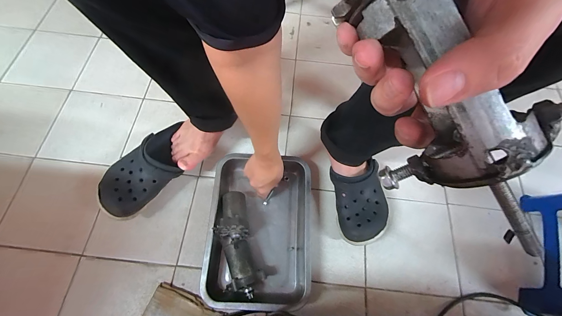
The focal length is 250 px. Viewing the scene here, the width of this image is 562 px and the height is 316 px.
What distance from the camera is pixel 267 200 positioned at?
58.5 cm

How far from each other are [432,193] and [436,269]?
0.174 m

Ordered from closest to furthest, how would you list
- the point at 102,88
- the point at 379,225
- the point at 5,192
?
the point at 379,225
the point at 5,192
the point at 102,88

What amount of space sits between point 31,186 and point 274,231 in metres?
0.575

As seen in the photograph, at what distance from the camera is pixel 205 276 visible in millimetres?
483

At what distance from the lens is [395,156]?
656 mm

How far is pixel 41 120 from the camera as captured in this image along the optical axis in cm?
65.4

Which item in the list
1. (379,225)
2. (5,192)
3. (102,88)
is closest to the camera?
(379,225)

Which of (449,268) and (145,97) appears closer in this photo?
(449,268)

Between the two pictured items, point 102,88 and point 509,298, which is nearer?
point 509,298

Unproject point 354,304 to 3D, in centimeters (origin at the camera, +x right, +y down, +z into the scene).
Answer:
(15.1, 30.2, 51.4)

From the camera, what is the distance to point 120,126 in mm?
649

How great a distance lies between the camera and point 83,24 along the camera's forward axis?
2.429 ft

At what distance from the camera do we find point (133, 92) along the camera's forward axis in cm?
69.2

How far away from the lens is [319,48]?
30.83 inches

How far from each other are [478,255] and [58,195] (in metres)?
0.974

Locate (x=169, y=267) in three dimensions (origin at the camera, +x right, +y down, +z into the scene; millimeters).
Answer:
(-234, 231, 523)

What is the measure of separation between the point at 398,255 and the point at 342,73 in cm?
51.9

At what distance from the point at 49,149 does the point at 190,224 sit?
0.412 metres

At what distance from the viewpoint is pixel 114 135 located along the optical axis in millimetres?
640

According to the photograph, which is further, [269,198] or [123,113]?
[123,113]

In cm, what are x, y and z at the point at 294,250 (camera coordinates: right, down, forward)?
(3.0, 20.0, 53.9)

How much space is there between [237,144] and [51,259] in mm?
498
